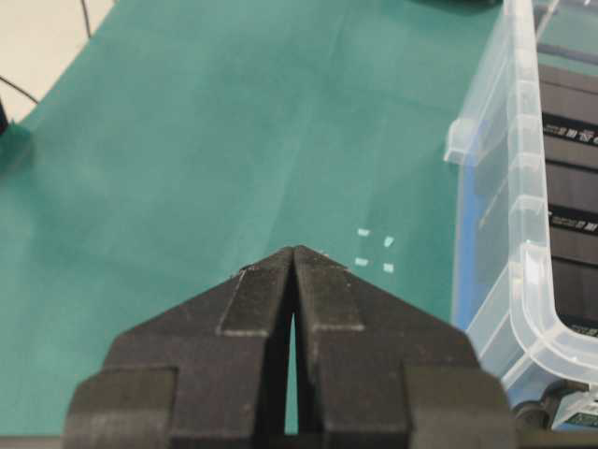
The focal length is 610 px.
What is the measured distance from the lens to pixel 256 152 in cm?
50.5

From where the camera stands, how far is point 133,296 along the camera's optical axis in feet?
1.346

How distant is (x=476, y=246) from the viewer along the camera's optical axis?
42.2 cm

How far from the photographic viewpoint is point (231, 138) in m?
0.510

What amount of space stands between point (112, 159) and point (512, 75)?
30.3 cm

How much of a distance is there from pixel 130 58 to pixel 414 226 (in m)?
0.301

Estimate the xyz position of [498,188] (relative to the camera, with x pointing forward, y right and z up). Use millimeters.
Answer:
(380, 127, 27)

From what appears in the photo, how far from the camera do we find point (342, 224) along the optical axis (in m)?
0.469

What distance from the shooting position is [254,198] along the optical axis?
474 millimetres

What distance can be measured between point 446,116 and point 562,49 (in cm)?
12.4

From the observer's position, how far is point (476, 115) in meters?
0.480

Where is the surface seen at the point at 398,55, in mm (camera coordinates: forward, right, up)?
(607, 103, 177)

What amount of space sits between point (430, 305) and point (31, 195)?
304mm

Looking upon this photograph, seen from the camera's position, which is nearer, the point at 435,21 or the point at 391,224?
the point at 391,224

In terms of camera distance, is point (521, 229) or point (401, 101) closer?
point (521, 229)

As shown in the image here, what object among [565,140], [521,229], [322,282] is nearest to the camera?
[322,282]

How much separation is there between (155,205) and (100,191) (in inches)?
1.72

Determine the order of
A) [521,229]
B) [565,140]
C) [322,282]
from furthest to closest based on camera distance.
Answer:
[565,140]
[521,229]
[322,282]

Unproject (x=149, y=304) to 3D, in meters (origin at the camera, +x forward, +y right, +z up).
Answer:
(0.408, -0.099, -0.049)

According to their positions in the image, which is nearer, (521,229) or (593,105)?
(521,229)

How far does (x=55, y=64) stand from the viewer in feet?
1.792

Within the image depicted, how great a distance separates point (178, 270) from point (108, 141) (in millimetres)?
138

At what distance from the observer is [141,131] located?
0.503 meters
